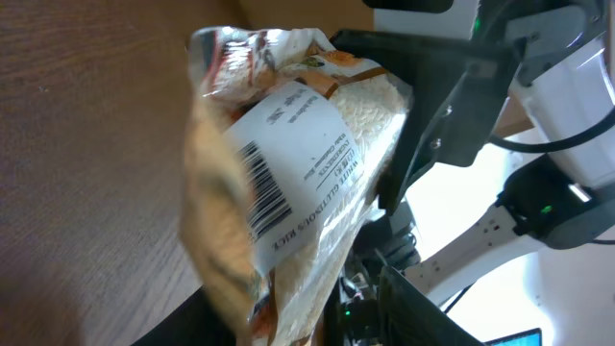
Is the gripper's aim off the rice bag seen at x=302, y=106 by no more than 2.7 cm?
no
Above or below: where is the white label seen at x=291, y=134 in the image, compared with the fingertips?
above
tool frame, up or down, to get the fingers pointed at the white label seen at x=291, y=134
up
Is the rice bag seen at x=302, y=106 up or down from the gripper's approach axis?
up
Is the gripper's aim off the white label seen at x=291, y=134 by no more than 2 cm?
no
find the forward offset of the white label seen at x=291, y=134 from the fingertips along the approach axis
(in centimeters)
1.6 cm
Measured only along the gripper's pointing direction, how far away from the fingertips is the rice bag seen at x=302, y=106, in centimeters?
2.8 cm
